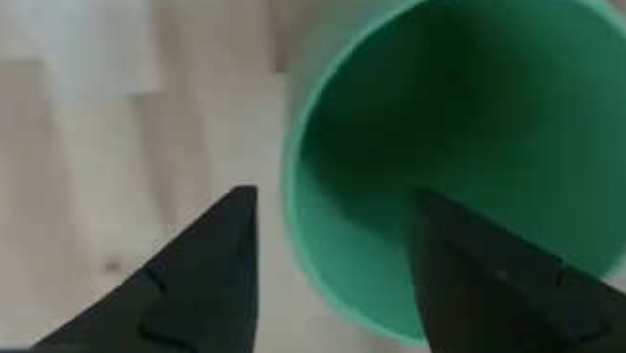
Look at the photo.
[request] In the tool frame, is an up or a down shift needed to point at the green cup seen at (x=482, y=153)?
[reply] It's down.
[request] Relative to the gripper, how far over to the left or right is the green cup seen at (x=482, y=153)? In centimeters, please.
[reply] Something like 5.4 cm to the right.
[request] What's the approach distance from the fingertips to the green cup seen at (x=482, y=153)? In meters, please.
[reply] 0.094 m ahead.
